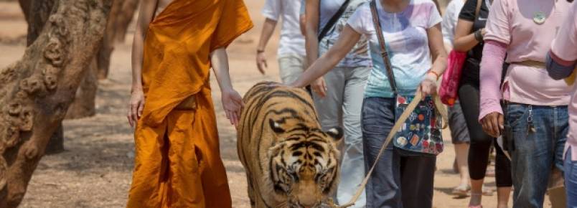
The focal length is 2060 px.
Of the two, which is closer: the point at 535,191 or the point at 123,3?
the point at 535,191

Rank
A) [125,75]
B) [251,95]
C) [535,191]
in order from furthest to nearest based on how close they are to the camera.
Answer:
[125,75]
[251,95]
[535,191]

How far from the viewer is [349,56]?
14.4 metres

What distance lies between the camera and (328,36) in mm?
14503

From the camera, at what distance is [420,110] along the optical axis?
37.4 feet

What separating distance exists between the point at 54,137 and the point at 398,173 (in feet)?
29.6

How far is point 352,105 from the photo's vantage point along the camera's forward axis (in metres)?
14.3

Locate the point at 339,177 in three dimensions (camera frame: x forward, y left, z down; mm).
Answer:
(10534, -259, 376)

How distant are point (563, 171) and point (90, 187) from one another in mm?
7764

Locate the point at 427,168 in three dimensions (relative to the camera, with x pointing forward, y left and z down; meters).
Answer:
(11.82, -0.80, 0.37)

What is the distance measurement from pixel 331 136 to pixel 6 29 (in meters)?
47.2

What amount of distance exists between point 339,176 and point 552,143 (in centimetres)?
114

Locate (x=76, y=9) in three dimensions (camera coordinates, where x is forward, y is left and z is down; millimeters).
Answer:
(14256, 1467, -653)

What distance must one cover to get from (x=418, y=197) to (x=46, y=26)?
366cm

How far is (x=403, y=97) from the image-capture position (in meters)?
11.5

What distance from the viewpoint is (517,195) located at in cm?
1036

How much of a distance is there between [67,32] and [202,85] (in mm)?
2446

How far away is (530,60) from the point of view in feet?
33.4

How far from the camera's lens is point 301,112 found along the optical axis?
11.1 meters

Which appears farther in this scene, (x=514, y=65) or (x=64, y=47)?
(x=64, y=47)

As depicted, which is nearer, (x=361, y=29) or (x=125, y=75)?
(x=361, y=29)

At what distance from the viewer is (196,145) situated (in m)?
12.0

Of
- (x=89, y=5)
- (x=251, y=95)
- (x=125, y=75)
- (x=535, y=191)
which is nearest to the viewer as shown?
(x=535, y=191)
